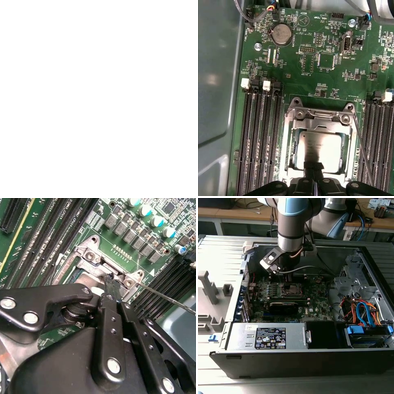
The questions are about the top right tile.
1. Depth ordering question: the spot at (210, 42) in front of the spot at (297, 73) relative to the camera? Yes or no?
Yes.
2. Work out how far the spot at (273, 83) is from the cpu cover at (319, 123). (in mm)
Approx. 62 millimeters.
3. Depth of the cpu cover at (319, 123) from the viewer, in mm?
Approx. 161 millimeters.
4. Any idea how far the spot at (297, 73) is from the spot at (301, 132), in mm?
Approx. 61 millimeters.
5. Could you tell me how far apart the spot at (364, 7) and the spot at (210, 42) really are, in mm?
Approx. 164 millimeters.
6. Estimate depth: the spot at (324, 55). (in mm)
Approx. 168 millimeters.
